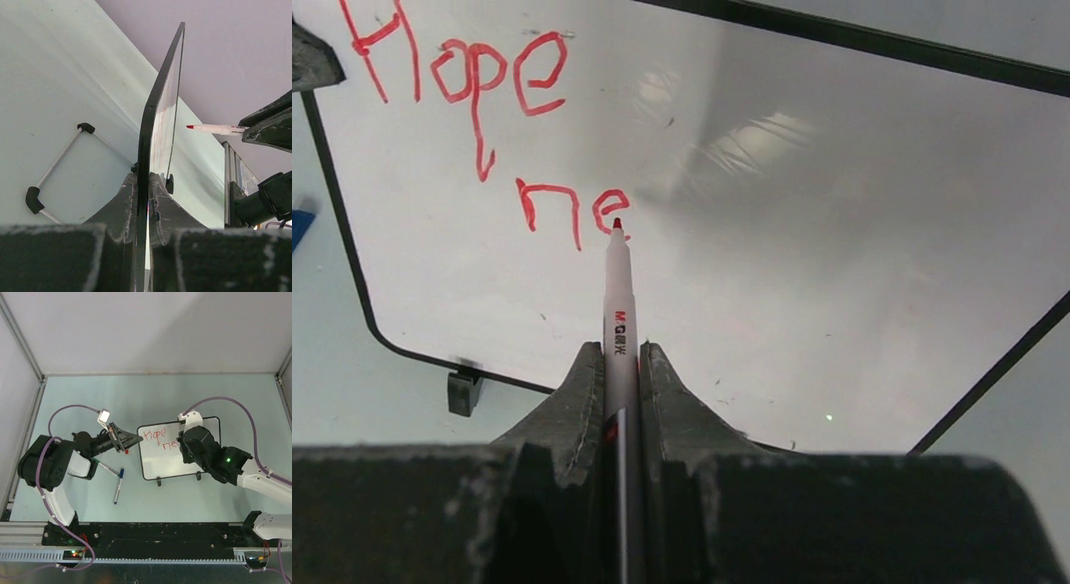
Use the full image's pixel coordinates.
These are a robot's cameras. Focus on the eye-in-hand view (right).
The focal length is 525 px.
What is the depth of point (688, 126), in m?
0.179
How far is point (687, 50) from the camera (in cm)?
16.3
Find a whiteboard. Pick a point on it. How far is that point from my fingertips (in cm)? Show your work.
Where the fingertips would meet: at (626, 354), depth: about 14.9 cm
Whiteboard: at (838, 208), depth: about 18.8 cm
Forward = object depth - fingertip depth = 18.8 - 14.9 = 3.9 cm
Right of the fingertips: about 7.6 cm
Down from the fingertips: about -4.8 cm
Total distance = sqrt(forward^2 + right^2 + down^2) = sqrt(3.9^2 + 7.6^2 + (-4.8)^2) = 9.8 cm
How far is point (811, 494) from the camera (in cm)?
3.2
